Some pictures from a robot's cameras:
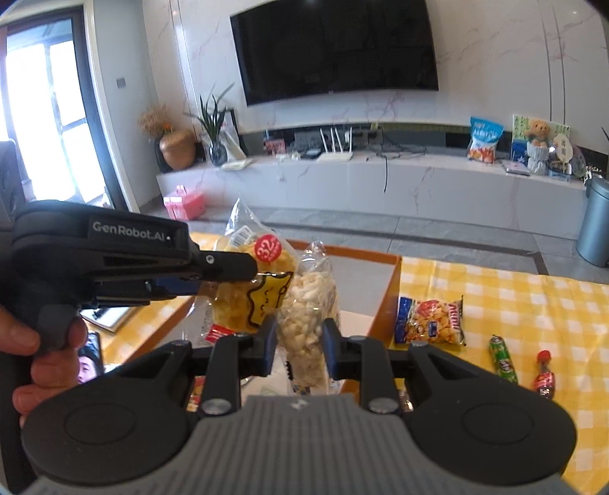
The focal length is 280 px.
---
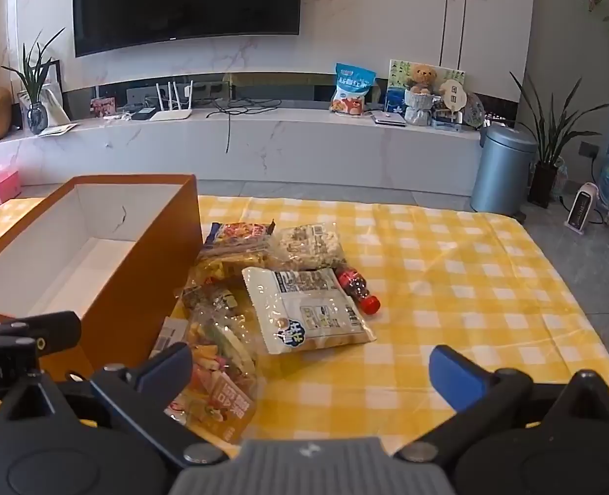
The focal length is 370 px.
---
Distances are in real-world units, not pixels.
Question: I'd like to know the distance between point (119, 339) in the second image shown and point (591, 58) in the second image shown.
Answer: ~90.3 inches

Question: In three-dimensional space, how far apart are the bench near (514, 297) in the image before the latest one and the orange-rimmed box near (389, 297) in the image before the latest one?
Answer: ~10.2 inches

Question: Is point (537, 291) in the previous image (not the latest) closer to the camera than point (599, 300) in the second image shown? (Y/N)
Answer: Y

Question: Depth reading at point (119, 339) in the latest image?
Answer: ~12.5 inches

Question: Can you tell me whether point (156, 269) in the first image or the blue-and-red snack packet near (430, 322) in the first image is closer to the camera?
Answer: Point (156, 269) in the first image

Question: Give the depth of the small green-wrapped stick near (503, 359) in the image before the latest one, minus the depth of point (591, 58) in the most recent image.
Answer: -42.1 inches

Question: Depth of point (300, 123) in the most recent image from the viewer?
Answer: ~59.3 inches

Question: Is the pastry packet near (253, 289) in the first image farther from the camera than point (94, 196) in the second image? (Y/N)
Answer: N

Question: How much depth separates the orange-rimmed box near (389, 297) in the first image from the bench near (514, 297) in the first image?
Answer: ~2.9 inches

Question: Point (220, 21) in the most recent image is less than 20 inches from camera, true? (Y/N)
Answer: N

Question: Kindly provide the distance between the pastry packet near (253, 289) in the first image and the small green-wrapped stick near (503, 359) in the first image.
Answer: ~11.8 inches

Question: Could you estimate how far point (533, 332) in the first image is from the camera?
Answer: ~11.5 inches

